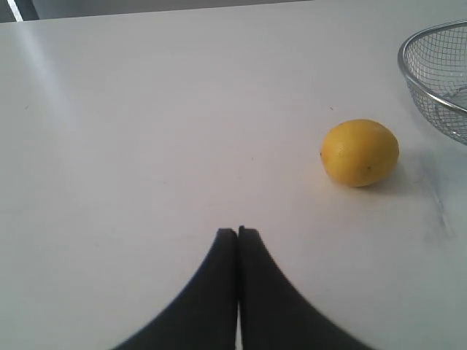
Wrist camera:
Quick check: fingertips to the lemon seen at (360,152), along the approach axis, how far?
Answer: Around 15.7cm forward.
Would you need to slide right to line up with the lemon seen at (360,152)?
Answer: yes
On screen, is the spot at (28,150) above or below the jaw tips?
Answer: The spot at (28,150) appears above the jaw tips in the photo.
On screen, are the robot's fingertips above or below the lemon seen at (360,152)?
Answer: In the photo, the robot's fingertips are below the lemon seen at (360,152).
